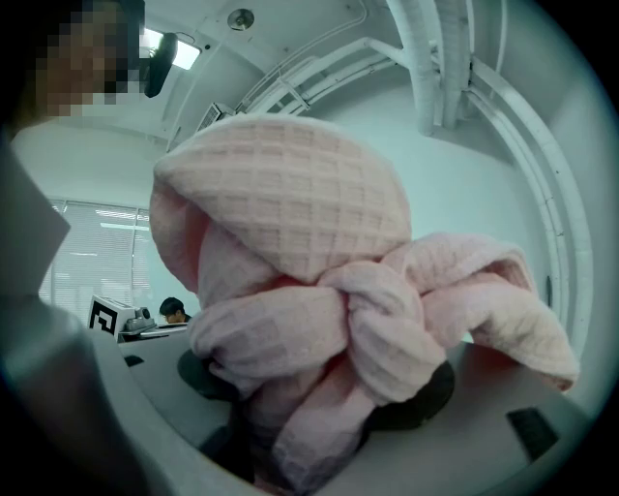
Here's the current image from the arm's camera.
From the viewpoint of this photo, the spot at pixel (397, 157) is 88.9 cm away.
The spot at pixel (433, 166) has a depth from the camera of 74.4 cm.
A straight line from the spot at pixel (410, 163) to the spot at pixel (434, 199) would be 31.1 cm long.
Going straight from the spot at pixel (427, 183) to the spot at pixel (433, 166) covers 14.7 cm.
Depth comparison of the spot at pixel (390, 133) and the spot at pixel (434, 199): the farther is the spot at pixel (390, 133).
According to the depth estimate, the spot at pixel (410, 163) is 83.5 cm from the camera.
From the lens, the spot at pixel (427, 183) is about 77.6 cm away.
